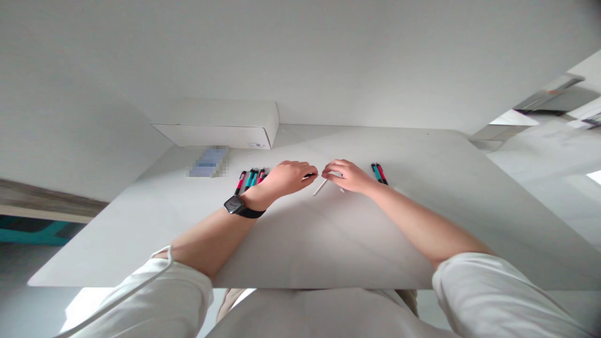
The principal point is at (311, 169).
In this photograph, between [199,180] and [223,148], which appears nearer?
[199,180]

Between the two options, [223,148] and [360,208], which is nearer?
[360,208]

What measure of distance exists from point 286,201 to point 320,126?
46.2 centimetres

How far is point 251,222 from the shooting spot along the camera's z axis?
30.1cm

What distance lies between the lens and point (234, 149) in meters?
0.547

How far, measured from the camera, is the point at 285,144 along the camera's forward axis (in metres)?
0.579

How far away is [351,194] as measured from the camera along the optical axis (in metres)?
0.419

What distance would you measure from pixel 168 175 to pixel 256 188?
1.209ft

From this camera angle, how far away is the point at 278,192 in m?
0.303

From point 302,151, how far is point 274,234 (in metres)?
0.368

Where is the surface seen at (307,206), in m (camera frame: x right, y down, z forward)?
(-0.012, 0.132, 0.394)

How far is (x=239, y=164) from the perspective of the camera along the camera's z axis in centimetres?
52.3

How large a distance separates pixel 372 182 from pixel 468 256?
0.222 metres

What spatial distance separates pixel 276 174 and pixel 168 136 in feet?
1.613

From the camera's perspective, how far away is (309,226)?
360 millimetres

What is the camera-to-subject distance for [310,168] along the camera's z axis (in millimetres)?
347

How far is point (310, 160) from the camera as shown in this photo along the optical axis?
0.522 metres

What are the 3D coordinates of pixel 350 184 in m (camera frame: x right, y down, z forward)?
(0.092, 0.048, 0.348)

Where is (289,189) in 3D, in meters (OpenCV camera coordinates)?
(-0.048, 0.055, 0.312)

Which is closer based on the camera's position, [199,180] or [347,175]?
[347,175]

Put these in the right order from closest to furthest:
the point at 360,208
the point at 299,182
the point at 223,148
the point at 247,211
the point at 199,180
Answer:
the point at 247,211
the point at 299,182
the point at 360,208
the point at 199,180
the point at 223,148

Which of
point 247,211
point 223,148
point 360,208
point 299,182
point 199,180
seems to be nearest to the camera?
point 247,211

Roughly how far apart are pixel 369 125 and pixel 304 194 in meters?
0.525
